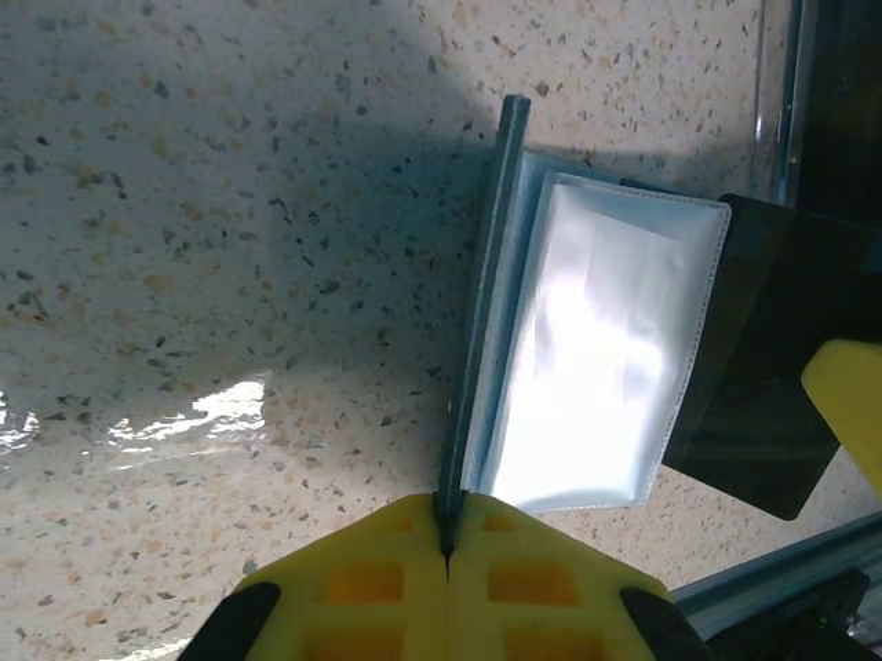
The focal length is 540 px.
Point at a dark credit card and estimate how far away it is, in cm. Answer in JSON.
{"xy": [765, 358], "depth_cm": 15.1}
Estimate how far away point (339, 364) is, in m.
0.13
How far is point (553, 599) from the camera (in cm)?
7.0
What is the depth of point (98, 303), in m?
0.10
